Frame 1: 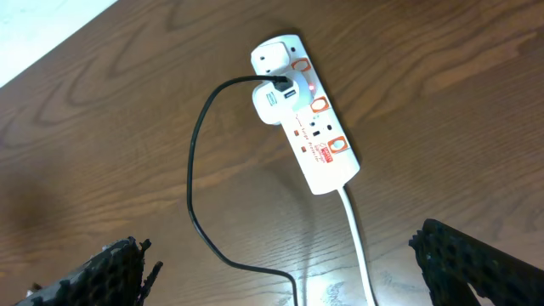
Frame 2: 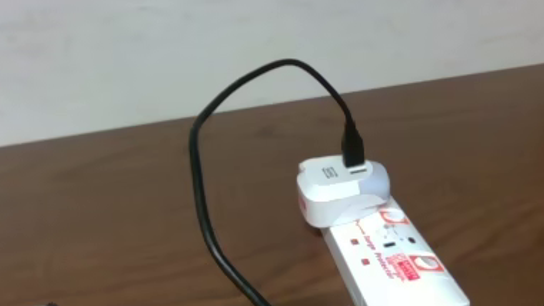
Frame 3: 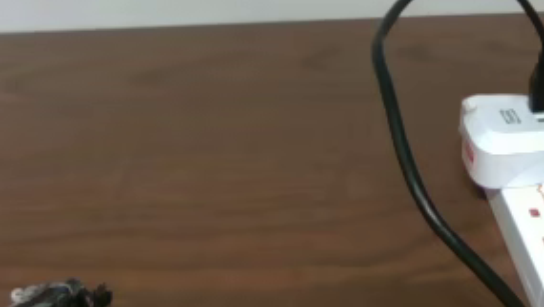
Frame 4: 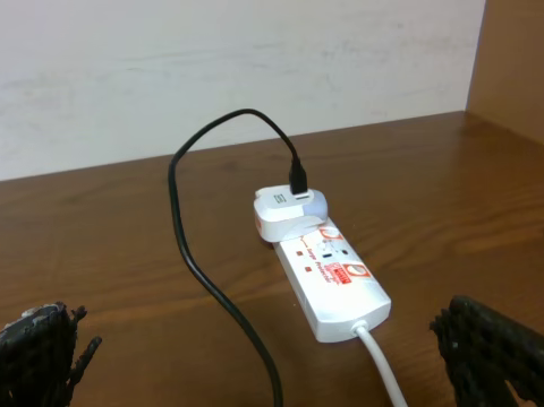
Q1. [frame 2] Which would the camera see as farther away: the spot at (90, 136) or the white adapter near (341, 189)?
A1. spot at (90, 136)

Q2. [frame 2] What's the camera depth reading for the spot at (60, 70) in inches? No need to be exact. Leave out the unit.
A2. 23

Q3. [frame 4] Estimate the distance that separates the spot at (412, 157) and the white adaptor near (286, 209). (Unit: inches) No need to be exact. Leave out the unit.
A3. 12

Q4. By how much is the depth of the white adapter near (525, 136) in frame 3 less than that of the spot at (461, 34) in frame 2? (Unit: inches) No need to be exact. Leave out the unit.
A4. 13

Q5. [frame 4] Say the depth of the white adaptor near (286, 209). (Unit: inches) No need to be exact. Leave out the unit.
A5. 14

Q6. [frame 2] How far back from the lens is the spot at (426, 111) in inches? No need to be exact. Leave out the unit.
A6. 23

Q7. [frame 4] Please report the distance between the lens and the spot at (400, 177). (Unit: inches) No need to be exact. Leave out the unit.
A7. 20

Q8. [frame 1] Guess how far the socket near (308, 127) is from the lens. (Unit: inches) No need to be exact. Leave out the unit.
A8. 14

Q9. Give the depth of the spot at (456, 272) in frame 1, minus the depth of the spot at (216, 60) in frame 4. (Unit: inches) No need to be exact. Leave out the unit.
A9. -19

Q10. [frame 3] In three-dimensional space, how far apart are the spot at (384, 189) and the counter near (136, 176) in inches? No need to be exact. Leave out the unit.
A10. 6

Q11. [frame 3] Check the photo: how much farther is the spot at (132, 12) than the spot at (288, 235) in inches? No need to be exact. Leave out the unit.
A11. 10

